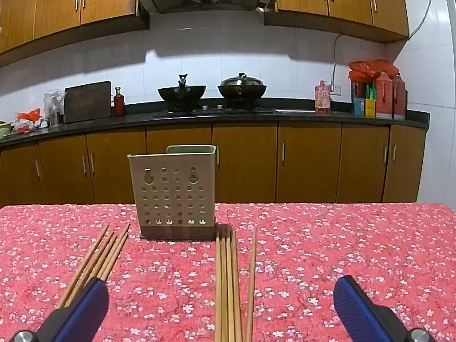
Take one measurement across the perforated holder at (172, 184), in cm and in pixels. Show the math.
True size ≈ 12.9 cm
Edges: (134, 192), (214, 192)
Apparent size = 214 − 134 = 80 px
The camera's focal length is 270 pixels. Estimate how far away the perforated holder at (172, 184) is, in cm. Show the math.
Distance = focal length × true size / apparent size = 270 × 12.9 / 80 = 43.5 cm
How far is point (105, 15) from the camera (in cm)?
135.9
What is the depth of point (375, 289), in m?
0.30
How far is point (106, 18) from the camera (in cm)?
137.0
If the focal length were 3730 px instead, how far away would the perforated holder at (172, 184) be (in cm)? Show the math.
Distance = focal length × true size / apparent size = 3730 × 12.9 / 80 = 601.5 cm
